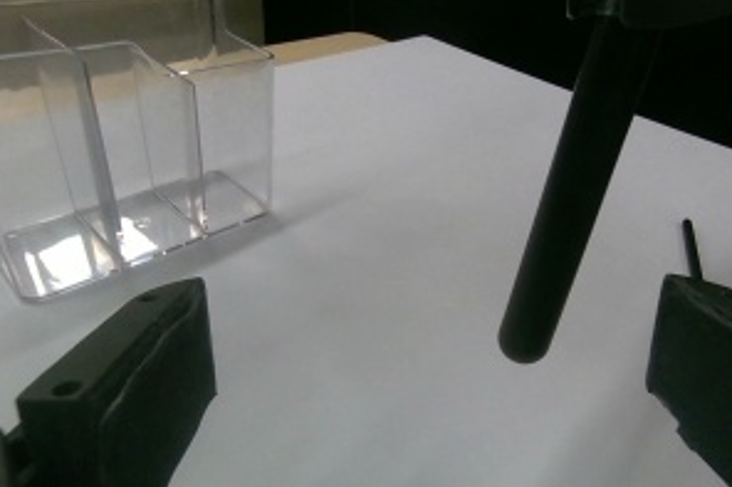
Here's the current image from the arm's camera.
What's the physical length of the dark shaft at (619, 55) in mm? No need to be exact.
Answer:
66 mm
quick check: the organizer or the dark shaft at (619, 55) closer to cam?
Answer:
the dark shaft
